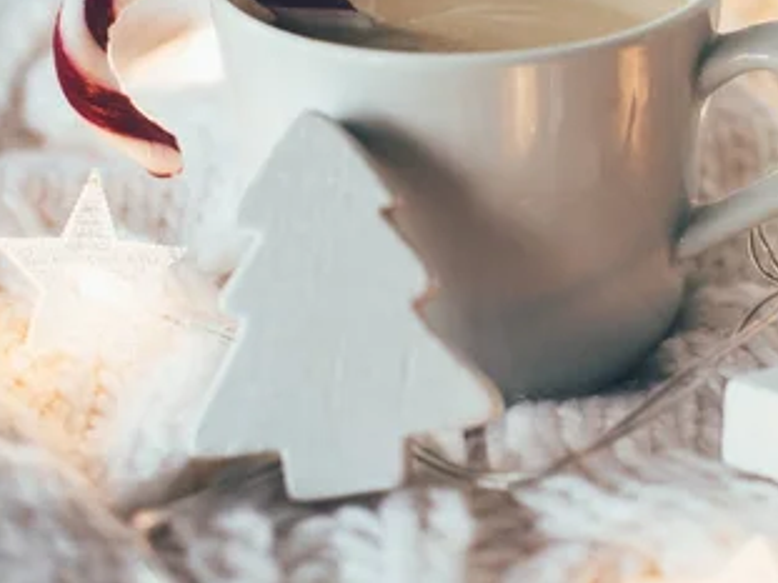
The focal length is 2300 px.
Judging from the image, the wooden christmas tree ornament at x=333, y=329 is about 6.0cm long.
